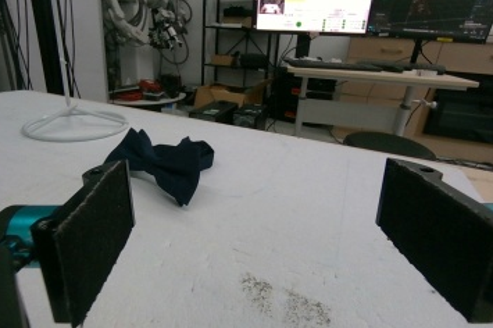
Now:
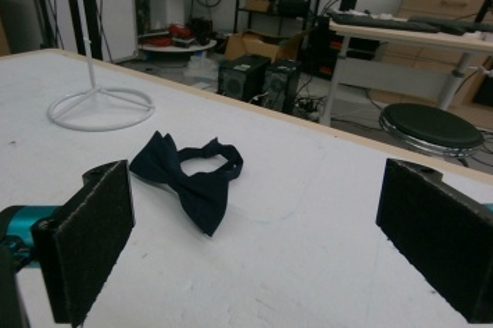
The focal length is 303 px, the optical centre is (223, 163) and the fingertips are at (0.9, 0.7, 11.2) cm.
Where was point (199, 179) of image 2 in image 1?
[173, 158]
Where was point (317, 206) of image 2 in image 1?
[285, 184]
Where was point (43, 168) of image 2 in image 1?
[18, 169]
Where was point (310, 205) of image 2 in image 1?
[279, 183]
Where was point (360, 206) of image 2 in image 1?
[324, 182]
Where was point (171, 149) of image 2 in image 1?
[146, 140]
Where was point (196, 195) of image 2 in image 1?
[171, 172]
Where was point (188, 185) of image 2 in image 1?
[163, 164]
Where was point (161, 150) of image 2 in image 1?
[136, 143]
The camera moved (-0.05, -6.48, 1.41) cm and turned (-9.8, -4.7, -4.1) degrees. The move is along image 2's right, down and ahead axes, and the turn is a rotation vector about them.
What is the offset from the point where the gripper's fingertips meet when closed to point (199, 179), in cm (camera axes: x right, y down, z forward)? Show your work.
In image 1: (173, 158)
Lens distortion: small
Corrected for the turn = (173, 158) rotated by (9.8, 4.7, 4.1) degrees = (200, 103)
Shift in y = 103 - 179 = -76 px
Pixels from centre = 103 - 163 = -60 px
Depth = (focal length × move down - pixels from centre × move ahead) / shift = (303 × (-6.48) - (-60) × 1.41) / (-76) = (-1963.44 - (-84.6)) / (-76) = -1878.84 / (-76) = 24.7 cm
Right of the camera = (x - centre x) × depth / focal length = (199 - 223) × 24.7 / 303 = -2.0 cm
Down from the camera = (y - centre y) × depth / focal length = (179 - 163) × 24.7 / 303 = 1.3 cm
Offset = (right, down, depth) - fingertips = (-2.0, 1.3, 24.7) - (0.9, 0.7, 11.2) = (-2.9, 0.6, 13.5) cm
Between the fingers? no
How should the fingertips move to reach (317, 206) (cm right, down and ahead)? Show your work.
In image 1: (285, 184)
Lens distortion: small
Corrected for the turn = (285, 184) rotated by (9.8, 4.7, 4.1) degrees = (312, 137)
Shift in y = 137 - 206 = -69 px
Pixels from centre = 137 - 163 = -26 px
Depth = (focal length × move down - pixels from centre × move ahead) / shift = (303 × (-6.48) - (-26) × 1.41) / (-69) = (-1963.44 - (-36.66)) / (-69) = -1926.78 / (-69) = 27.9 cm
Right of the camera = (x - centre x) × depth / focal length = (317 - 223) × 27.9 / 303 = 8.7 cm
Down from the camera = (y - centre y) × depth / focal length = (206 - 163) × 27.9 / 303 = 4.0 cm
Offset = (right, down, depth) - fingertips = (8.7, 4.0, 27.9) - (0.9, 0.7, 11.2) = (7.8, 3.3, 16.7) cm
Between the fingers? no
